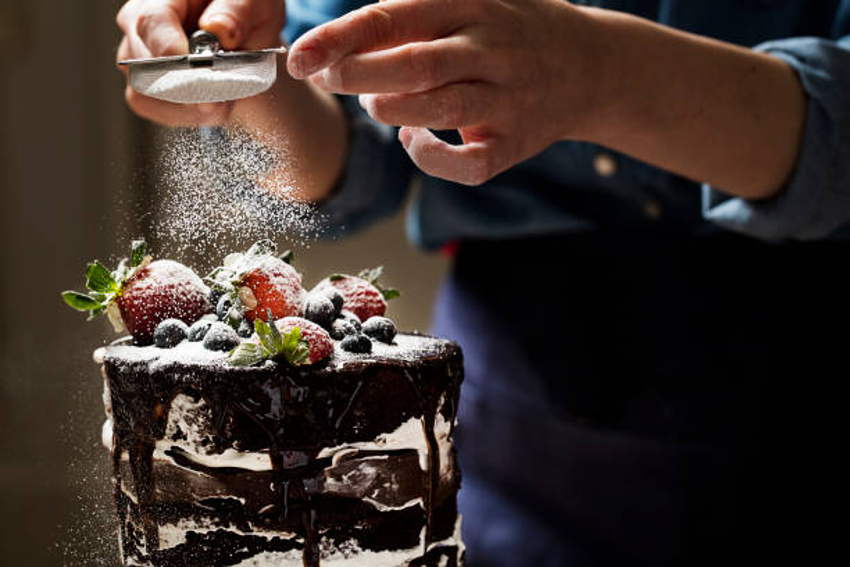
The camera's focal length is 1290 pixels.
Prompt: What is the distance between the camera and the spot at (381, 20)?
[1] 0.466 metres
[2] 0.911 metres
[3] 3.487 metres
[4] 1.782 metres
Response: 1

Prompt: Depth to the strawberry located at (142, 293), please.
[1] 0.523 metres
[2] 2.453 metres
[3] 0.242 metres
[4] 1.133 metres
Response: 1

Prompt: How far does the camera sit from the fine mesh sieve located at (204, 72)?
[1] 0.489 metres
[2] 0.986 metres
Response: 1

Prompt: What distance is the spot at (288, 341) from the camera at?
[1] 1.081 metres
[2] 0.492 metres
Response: 2

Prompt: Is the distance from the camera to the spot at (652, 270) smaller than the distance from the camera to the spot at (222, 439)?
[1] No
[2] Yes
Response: 1

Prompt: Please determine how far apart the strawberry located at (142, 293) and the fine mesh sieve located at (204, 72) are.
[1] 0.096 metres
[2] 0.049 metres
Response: 1

